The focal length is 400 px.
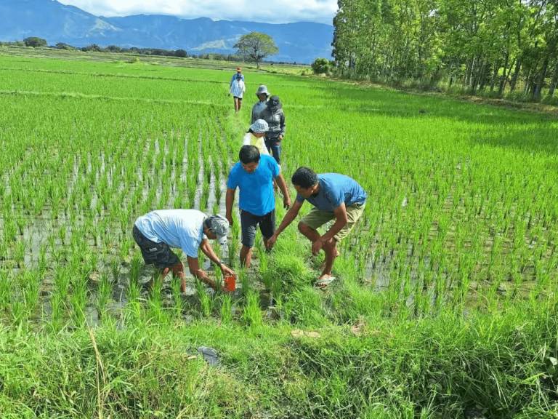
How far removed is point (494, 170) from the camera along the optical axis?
6.83 meters

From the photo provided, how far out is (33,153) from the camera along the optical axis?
663 centimetres

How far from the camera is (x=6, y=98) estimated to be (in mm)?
12560

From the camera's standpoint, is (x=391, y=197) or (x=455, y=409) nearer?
(x=455, y=409)

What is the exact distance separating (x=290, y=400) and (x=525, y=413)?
3.72 feet

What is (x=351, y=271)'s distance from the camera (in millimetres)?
3555

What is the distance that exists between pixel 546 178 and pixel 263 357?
5762 mm

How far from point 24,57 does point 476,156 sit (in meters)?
51.0

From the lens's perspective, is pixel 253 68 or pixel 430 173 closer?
pixel 430 173

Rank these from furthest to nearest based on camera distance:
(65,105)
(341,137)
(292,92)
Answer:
(292,92)
(65,105)
(341,137)

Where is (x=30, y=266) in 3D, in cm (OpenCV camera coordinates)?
(-217, 50, 333)

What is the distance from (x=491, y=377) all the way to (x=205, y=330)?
1643 mm

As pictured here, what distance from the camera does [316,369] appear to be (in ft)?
7.82

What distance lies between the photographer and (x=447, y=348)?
240 centimetres

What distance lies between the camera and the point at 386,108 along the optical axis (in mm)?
15538

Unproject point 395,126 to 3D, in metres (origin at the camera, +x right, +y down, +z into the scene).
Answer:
(3.07, -2.19, 10.99)

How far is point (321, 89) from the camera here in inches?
927

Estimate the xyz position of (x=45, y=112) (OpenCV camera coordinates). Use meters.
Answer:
(-6.36, -2.64, 10.42)

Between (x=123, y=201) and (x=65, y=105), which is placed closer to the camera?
(x=123, y=201)

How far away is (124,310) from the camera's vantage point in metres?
2.83

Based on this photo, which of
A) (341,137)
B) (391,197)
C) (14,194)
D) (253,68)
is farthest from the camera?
(253,68)

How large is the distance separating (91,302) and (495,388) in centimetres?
267

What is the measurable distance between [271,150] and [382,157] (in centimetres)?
246
